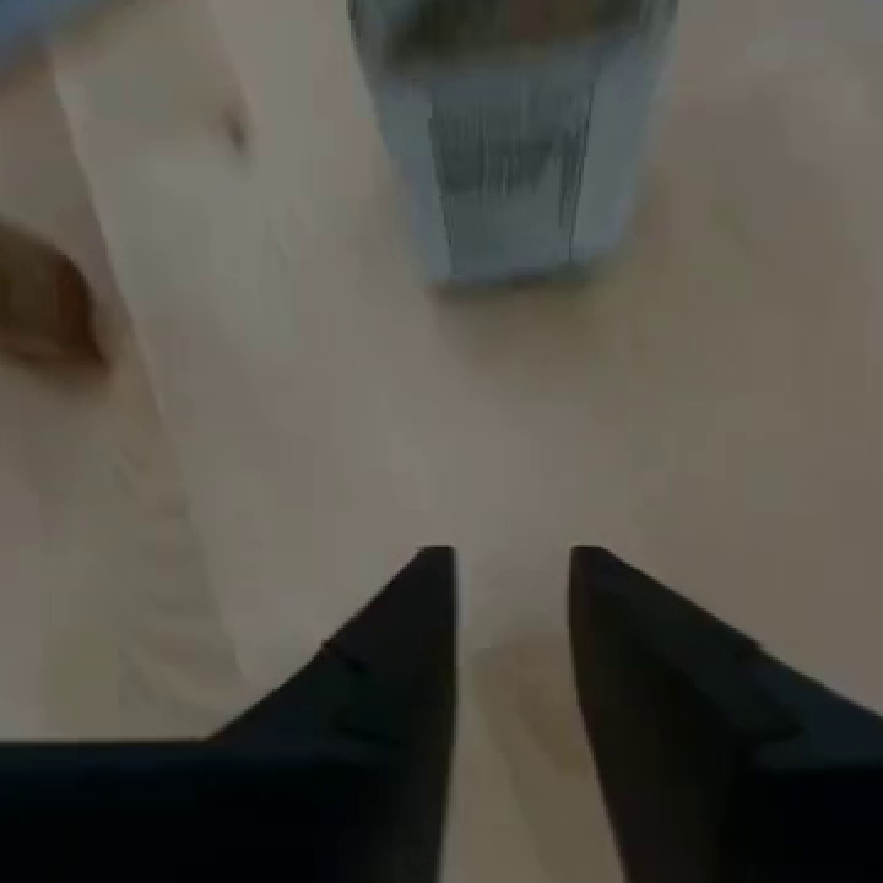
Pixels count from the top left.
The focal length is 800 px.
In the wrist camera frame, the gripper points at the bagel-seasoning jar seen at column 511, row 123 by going up.
